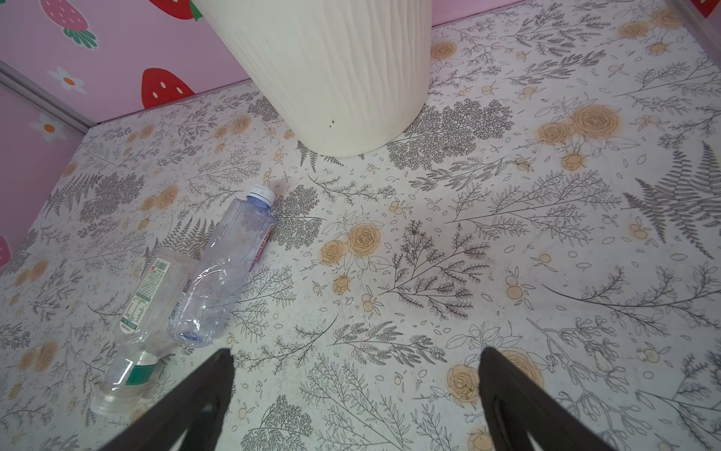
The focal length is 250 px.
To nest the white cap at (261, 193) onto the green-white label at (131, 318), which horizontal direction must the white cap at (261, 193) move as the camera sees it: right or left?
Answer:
left
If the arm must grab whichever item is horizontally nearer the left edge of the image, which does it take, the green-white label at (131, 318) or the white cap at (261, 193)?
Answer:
the green-white label
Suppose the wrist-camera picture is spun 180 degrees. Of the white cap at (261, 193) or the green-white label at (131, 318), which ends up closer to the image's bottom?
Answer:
the white cap
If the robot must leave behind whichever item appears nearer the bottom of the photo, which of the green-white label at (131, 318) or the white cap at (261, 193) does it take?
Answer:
the white cap
